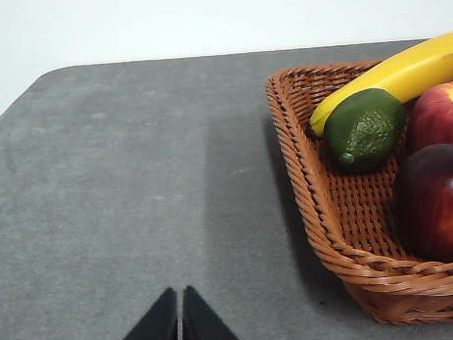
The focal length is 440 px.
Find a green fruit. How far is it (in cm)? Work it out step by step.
Pixel: (363, 126)
Edges: (337, 162), (390, 95)
Apparent span = √((390 − 337)² + (162 − 95)²) = 85 px
Actual span ≈ 6.8 cm
Depth = focal length × actual span ÷ apparent span = 440 × 6.8 ÷ 85 = 35.2 cm
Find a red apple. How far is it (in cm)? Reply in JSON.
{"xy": [451, 114], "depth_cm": 29.9}
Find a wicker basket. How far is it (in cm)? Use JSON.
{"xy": [340, 238], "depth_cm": 22.1}
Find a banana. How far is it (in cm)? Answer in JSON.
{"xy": [407, 70], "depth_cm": 38.1}
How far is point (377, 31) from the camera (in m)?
0.675
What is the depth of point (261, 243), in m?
0.316
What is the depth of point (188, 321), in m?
0.102
